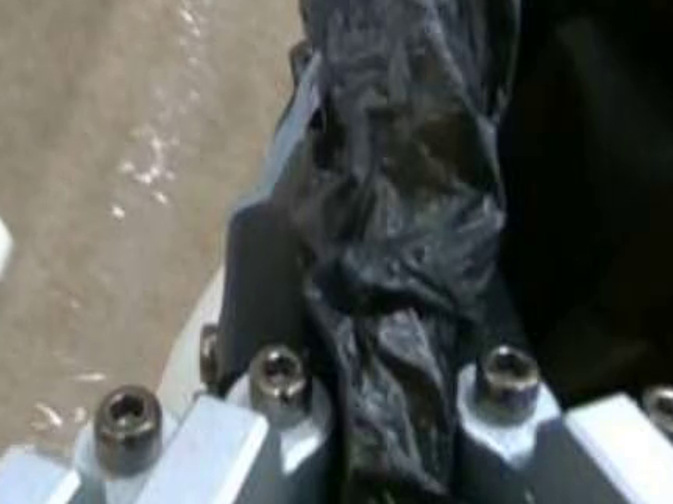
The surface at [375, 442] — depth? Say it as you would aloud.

Four inches

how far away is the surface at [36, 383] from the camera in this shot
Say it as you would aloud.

Twenty inches

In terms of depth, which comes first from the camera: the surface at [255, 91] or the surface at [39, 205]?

The surface at [39, 205]

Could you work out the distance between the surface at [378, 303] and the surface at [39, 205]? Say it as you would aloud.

Nineteen inches

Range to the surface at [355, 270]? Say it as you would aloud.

Four inches

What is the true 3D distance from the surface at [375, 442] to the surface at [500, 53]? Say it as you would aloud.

Two inches

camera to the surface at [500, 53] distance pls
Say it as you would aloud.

Five inches

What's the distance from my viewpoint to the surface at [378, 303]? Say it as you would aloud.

Four inches

